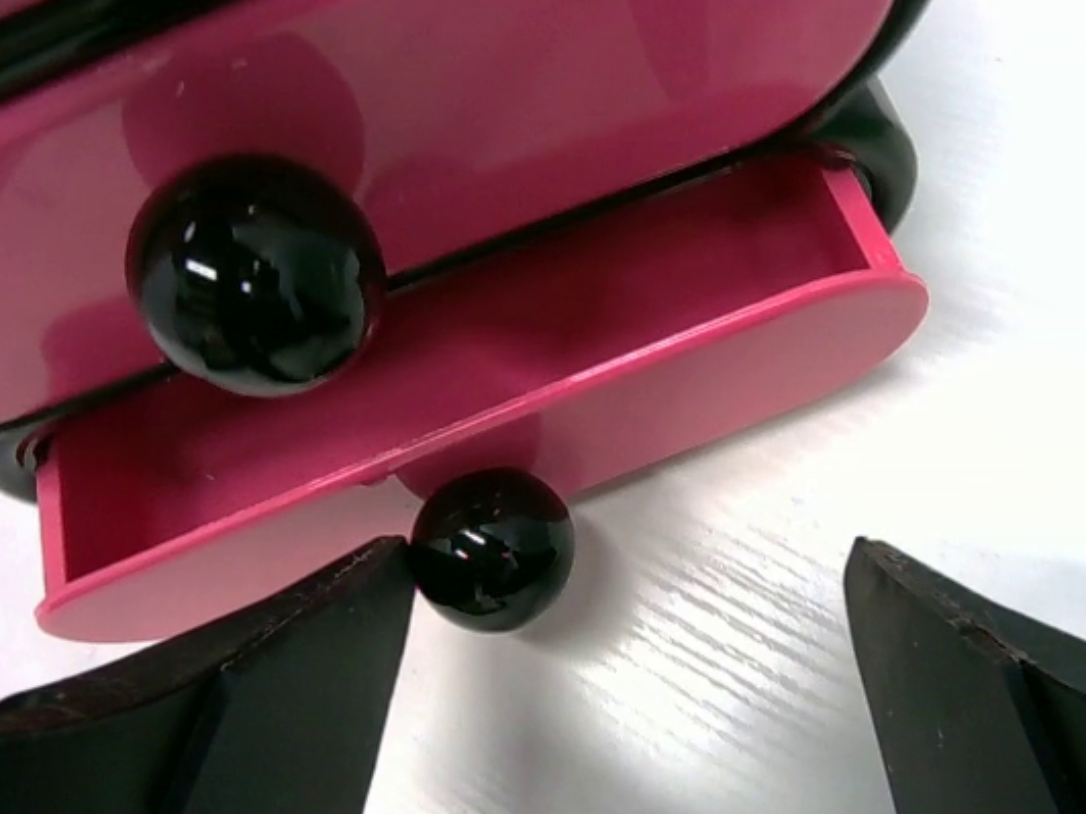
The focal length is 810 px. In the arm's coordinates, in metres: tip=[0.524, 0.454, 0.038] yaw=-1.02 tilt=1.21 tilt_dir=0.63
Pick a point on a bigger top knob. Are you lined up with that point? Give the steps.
Bigger top knob: pixel (258, 282)
Where the gripper would land if lowered vertically: (653, 581)
Gap right in the image ≈ -0.031 m
Gap up in the image ≈ 0.022 m
Image right, in the arm's axes = (cos(yaw), sin(yaw)) = (cos(-1.02), sin(-1.02)) = (0.523, -0.852)
Image up, in the arm's axes = (-sin(yaw), cos(yaw)) = (0.852, 0.523)
Move = gap right · image right + gap up · image up = -0.031 · (0.523, -0.852) + 0.022 · (0.852, 0.523) = (0.003, 0.038) m
New position = tip + move = (0.524, 0.454) + (0.003, 0.038) = (0.527, 0.492) m
Length of the move = √(0.003² + 0.038²) = 0.038 m
Lined up (within 0.02 m)? 0.038 ≥ 0.02, so no
